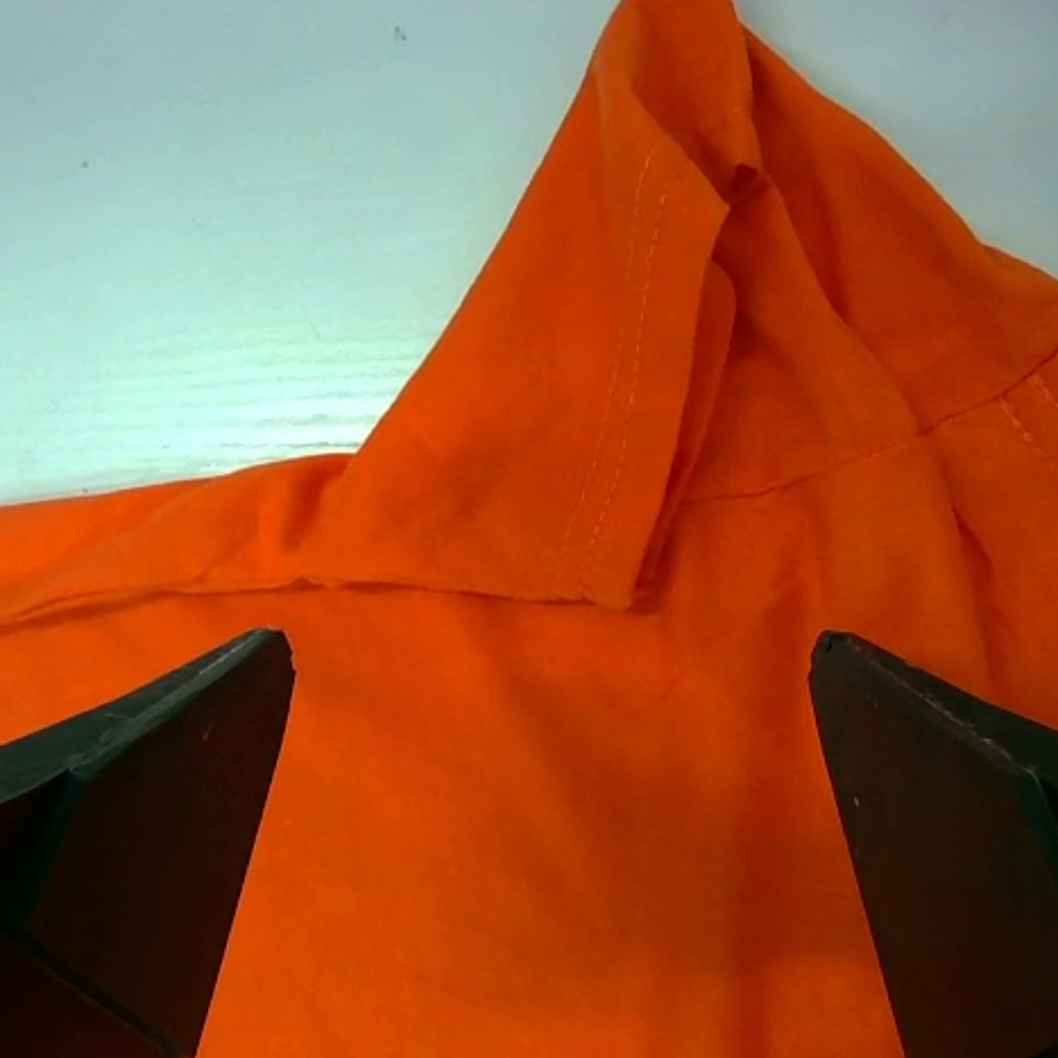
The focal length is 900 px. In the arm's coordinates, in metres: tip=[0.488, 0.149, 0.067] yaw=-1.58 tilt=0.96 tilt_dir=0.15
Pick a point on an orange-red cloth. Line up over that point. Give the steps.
Orange-red cloth: at (737, 406)
Where the gripper would land: (608, 638)
Error right in the image: about 0.032 m
Error up in the image: about 0.052 m
Image right, in the arm's axes = (cos(yaw), sin(yaw)) = (cos(-1.58), sin(-1.58)) = (-0.009, -1.000)
Image up, in the arm's axes = (-sin(yaw), cos(yaw)) = (1.000, -0.009)
Move = error right * image right + error up * image up = 0.032 * (-0.009, -1.000) + 0.052 * (1.000, -0.009) = (0.052, -0.032) m
New position = tip + move = (0.488, 0.149) + (0.052, -0.032) = (0.540, 0.117) m
Length of the move = sqrt(0.052^2 + (-0.032)^2) = 0.061 m
Lined up before the move (within 0.02 m)? 0.061 >= 0.02, so no
